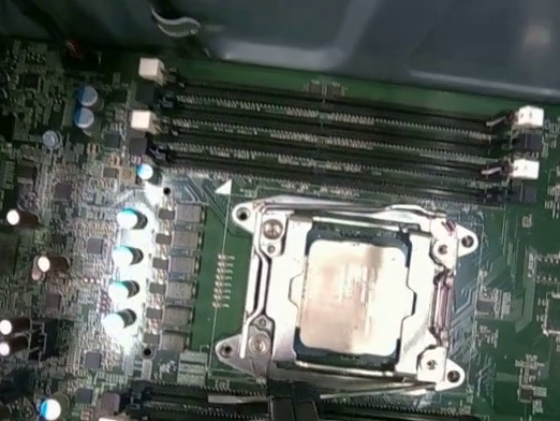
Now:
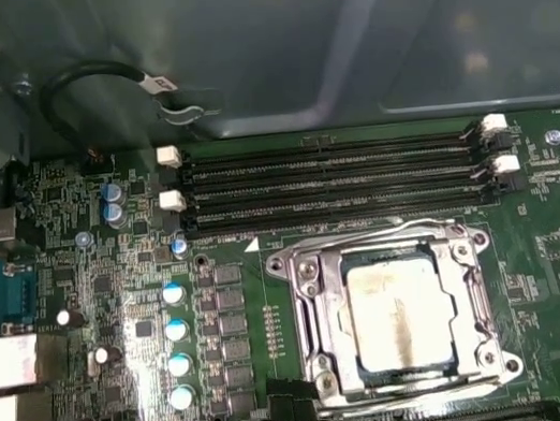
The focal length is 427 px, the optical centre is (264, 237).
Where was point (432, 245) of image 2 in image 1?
[413, 236]
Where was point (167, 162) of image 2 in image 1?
[149, 77]
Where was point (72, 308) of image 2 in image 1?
[28, 208]
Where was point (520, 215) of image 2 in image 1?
[523, 226]
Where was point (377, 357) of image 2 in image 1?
[317, 333]
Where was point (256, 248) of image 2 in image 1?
[228, 192]
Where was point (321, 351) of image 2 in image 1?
[263, 313]
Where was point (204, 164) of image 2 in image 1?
[194, 87]
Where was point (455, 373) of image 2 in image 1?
[391, 369]
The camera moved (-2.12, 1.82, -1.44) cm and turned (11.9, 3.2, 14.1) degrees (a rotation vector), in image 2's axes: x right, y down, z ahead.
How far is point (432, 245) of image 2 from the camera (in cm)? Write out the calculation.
Same point in image 1: (413, 236)
Lens distortion: small
Corrected for the turn = (413, 236) rotated by (-11.9, -3.2, -14.1) degrees = (395, 291)
Disparity in y = 291 - 245 = 46 px
Pixels from centre = 291 - 237 = 54 px
Depth = (focal length · move down - pixels from centre · move ahead) / disparity = (427 · 1.82 - 54 · (-1.44)) / 46 = (777.14 - (-77.76)) / 46 = 854.9 / 46 = 18.6 cm
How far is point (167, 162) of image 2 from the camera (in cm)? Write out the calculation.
Same point in image 1: (149, 77)
Lens distortion: small
Corrected for the turn = (149, 77) rotated by (-11.9, -3.2, -14.1) degrees = (105, 203)
Disparity in x = 105 - 167 = -62 px
Pixels from centre = 105 - 264 = -159 px
Depth = (focal length · move right - pixels from centre · move ahead) / disparity = (427 · (-2.12) - (-159) · (-1.44)) / (-62) = (-905.24 - 228.96) / (-62) = -1134.2 / (-62) = 18.3 cm
